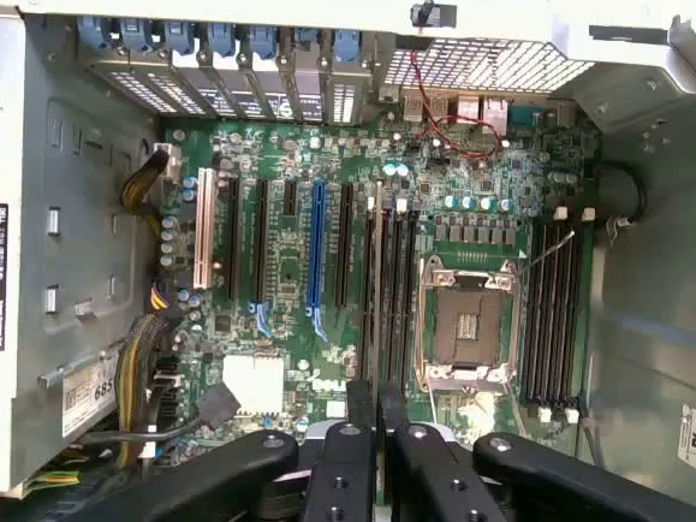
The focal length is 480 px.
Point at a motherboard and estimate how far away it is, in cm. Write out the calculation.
Position in the image: (332, 256)
Edge pixels: (155, 289), (588, 277)
Size in pixels = sqrt((588 - 155)**2 + (289 - 277)**2) = 433 px
Physical size ~ 31.3 cm
Distance = focal length * physical size / size in pixels = 480 * 31.3 / 433 = 34.7 cm
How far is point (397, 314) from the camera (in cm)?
34.9
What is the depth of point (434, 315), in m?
0.35
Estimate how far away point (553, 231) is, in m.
0.35
